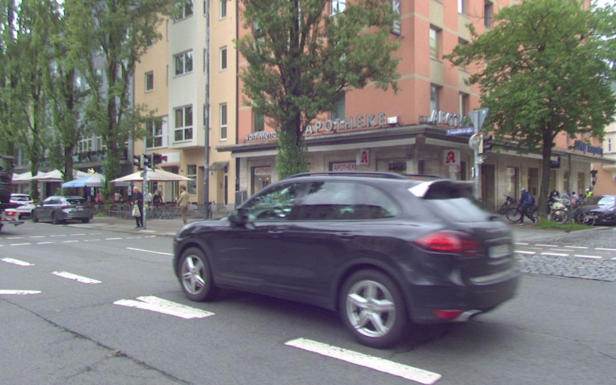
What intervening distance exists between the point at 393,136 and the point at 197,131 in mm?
15997

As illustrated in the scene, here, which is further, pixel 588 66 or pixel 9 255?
pixel 588 66

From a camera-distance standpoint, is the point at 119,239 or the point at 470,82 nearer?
the point at 119,239

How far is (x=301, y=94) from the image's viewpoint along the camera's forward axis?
19.8 meters

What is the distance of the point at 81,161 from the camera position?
44150 millimetres

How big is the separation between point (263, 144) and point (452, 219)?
23.1 metres

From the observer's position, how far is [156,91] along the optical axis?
125 ft

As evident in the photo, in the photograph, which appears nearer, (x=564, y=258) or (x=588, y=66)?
(x=564, y=258)

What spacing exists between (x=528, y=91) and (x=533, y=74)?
401 cm

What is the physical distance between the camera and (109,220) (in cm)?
2809

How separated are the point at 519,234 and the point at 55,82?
1788 inches

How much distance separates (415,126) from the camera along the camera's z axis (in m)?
20.2

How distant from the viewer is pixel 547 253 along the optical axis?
372cm

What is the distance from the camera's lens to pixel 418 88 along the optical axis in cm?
2240

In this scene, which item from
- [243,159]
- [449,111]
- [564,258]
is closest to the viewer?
[564,258]

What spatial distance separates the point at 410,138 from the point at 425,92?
3.37 m

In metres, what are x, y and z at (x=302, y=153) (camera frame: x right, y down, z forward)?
(-0.22, -1.65, 20.68)

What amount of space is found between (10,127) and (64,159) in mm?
6631

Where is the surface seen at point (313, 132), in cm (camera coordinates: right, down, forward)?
(27, -302, 2459)

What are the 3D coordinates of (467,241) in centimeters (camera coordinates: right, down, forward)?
(131, 40, 390)

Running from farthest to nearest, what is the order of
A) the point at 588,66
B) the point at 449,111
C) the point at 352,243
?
the point at 449,111
the point at 588,66
the point at 352,243

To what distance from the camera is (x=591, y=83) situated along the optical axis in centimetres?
1648

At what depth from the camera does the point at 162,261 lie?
1022cm
